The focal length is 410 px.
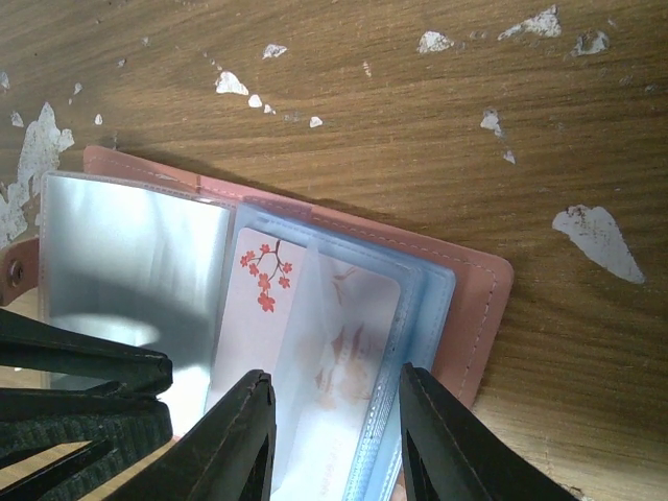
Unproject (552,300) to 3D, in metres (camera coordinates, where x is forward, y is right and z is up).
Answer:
(0.100, 0.053, -0.012)

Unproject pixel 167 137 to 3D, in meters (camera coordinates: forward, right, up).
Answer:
(0.148, -0.061, 0.042)

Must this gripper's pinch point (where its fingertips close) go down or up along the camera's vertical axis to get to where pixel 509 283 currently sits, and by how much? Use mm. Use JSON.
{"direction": "up", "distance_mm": 25}

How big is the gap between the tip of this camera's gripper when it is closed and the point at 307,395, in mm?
28

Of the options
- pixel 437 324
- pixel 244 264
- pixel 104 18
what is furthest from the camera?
pixel 104 18

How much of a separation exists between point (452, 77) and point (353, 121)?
0.095ft

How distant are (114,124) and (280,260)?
9.7 centimetres

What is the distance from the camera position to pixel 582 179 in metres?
0.094

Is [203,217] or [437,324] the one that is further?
[203,217]

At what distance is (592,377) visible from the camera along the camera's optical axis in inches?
3.85

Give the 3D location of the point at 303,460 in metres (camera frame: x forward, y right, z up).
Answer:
(0.122, -0.010, -0.063)

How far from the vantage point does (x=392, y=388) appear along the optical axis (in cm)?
11.0

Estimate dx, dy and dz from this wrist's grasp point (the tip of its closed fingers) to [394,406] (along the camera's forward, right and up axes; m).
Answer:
(0.015, 0.015, -0.009)

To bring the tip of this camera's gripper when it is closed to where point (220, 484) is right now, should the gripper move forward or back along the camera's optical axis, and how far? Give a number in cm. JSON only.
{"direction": "back", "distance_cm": 3.4}

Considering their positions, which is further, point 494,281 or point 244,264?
point 244,264

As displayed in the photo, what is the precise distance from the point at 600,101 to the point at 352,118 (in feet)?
0.199

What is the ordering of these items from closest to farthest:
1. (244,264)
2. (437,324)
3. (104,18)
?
1. (437,324)
2. (244,264)
3. (104,18)

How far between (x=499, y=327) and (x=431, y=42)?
76mm

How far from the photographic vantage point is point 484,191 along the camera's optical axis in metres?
0.103

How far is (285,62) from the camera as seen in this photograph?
0.124m

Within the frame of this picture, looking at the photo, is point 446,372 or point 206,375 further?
point 206,375

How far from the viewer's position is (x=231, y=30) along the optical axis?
13.1 cm

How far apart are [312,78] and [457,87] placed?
43mm

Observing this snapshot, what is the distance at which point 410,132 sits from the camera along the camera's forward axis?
110 mm

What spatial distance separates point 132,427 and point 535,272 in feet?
0.377

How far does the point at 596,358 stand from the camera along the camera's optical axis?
97 millimetres

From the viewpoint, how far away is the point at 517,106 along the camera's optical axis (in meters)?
0.098
